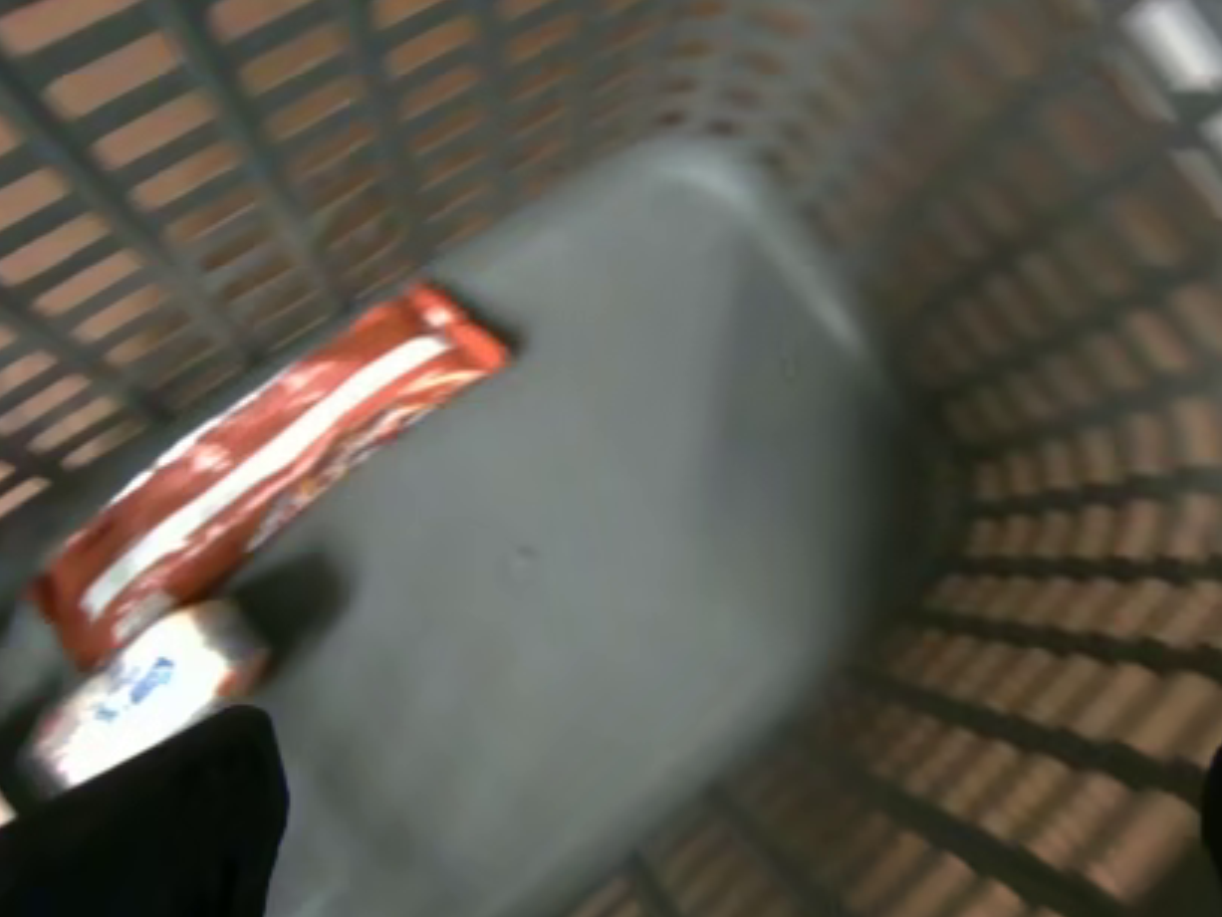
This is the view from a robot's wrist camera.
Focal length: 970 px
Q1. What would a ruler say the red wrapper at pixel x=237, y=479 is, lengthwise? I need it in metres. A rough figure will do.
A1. 0.17m

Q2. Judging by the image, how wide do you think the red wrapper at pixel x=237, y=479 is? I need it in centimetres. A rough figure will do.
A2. 4cm

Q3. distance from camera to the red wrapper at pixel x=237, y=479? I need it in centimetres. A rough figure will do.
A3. 33cm

